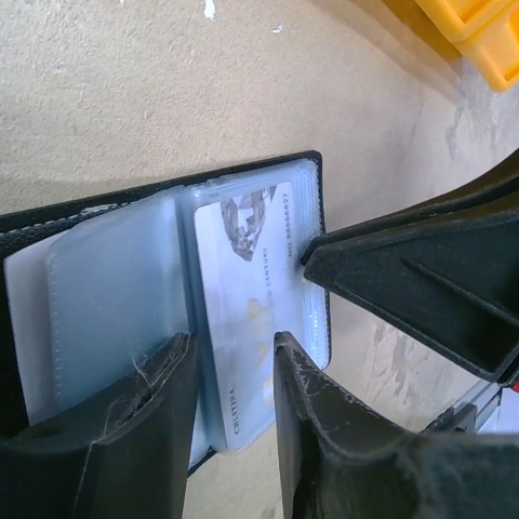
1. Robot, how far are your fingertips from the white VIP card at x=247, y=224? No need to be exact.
roughly 4 cm
